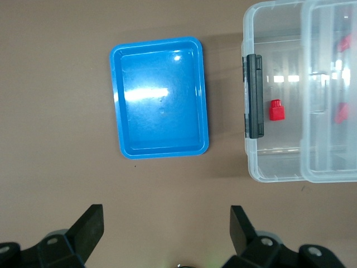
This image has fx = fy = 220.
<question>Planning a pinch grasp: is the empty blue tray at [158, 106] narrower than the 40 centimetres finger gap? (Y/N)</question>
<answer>Y</answer>
